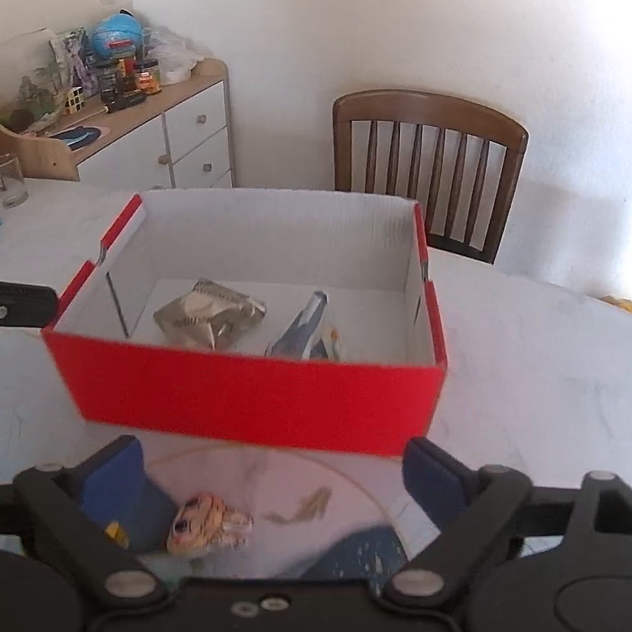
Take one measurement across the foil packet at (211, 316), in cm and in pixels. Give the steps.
Physical size ≈ 6.0 cm
Endpoints: (192, 289), (231, 343)
Size in the image = √((231 − 192)² + (343 − 289)²) = 67 px
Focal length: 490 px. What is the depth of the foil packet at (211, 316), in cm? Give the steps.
Distance = focal length × physical size ÷ size in the image = 490 × 6.0 ÷ 67 = 43.9 cm
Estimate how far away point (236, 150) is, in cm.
133.0
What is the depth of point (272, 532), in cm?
32.0
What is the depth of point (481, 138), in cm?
96.5
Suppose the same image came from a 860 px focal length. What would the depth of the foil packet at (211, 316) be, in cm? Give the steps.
Distance = focal length × physical size ÷ size in the image = 860 × 6.0 ÷ 67 = 77.0 cm
